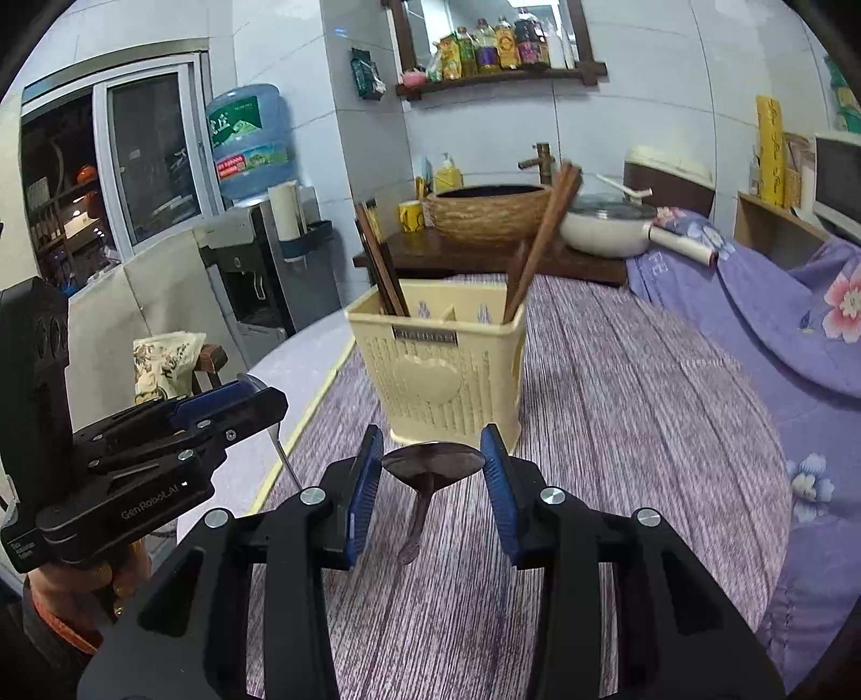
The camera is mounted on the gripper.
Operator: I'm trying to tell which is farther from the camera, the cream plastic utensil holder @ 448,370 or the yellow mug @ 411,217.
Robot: the yellow mug
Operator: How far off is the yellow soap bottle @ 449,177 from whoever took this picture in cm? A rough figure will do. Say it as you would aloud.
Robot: one hundred twelve centimetres
